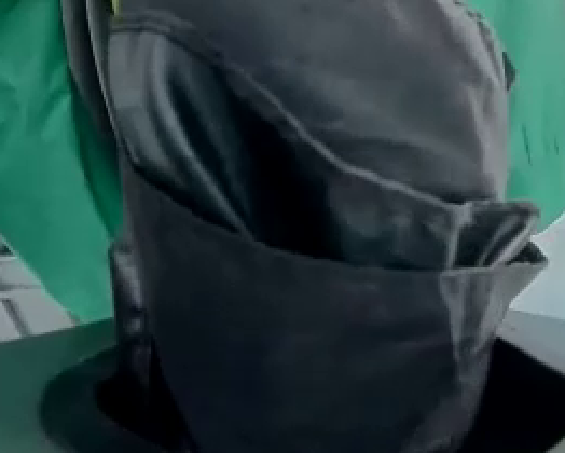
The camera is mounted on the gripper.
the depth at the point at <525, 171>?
Its depth is about 24.9 cm.
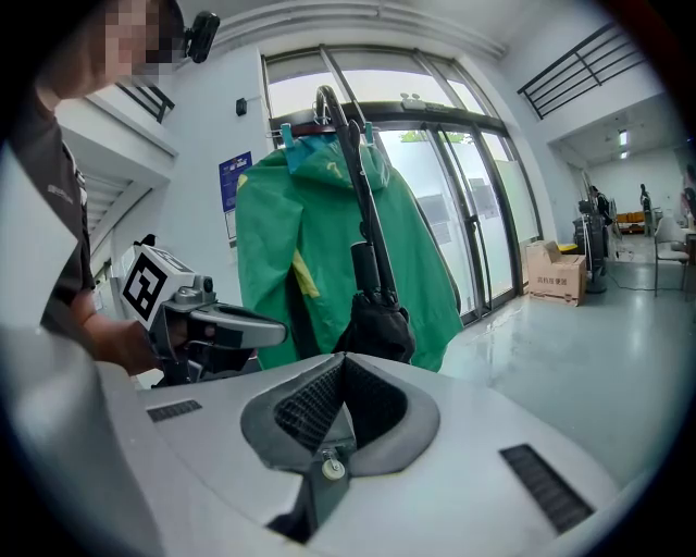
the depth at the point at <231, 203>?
Its depth is about 107.5 cm.
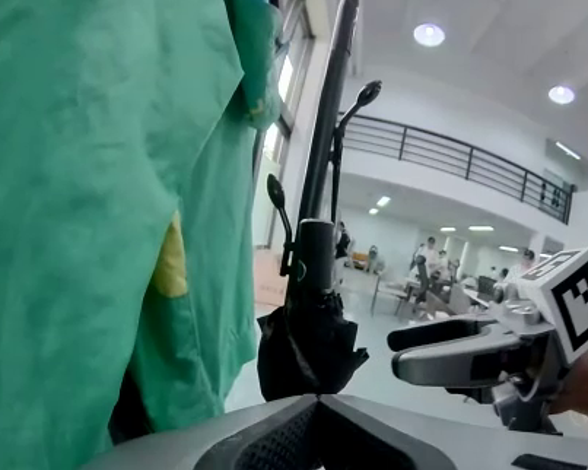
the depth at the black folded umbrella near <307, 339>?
Its depth is about 19.2 cm.
